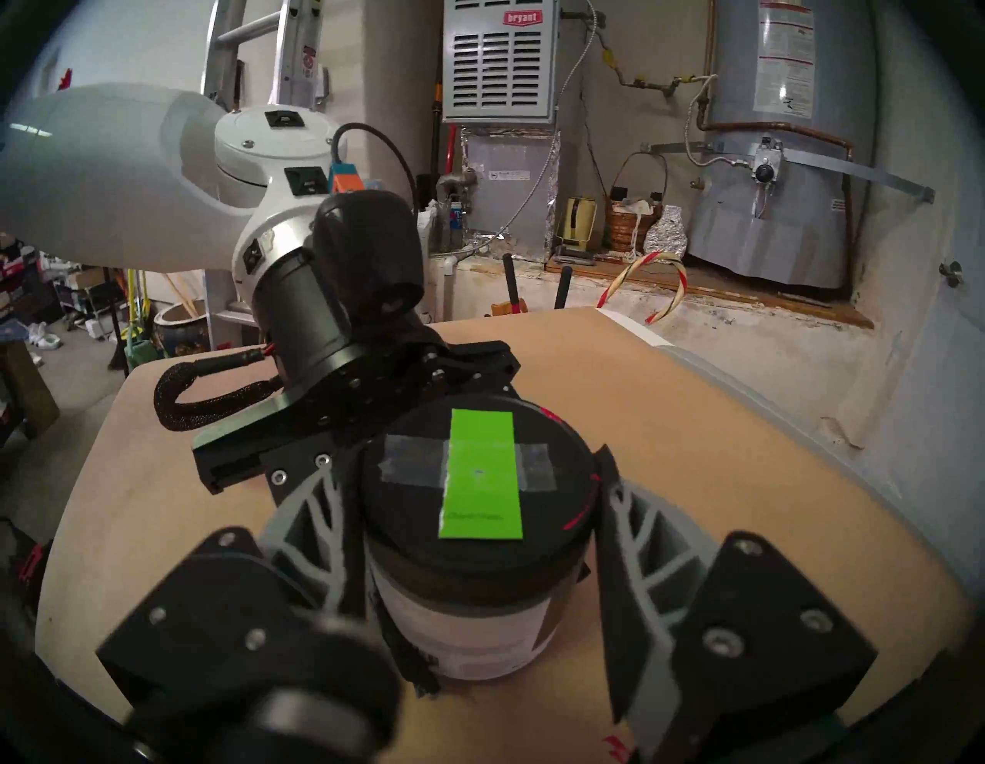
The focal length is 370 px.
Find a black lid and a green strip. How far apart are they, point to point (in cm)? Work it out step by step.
Black lid: pixel (470, 571), depth ≈ 8.2 cm
Green strip: pixel (480, 508), depth ≈ 9.5 cm
Offset in the image plane ≈ 1.1 cm
Depth offset = 9.5 - 8.2 = 1.3 cm
Total distance = sqrt(offset in the image plane^2 + depth offset^2) = sqrt(1.1^2 + 1.3^2) = 1.7 cm
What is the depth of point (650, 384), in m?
0.298
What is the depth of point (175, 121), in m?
0.156
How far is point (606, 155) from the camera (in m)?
1.560
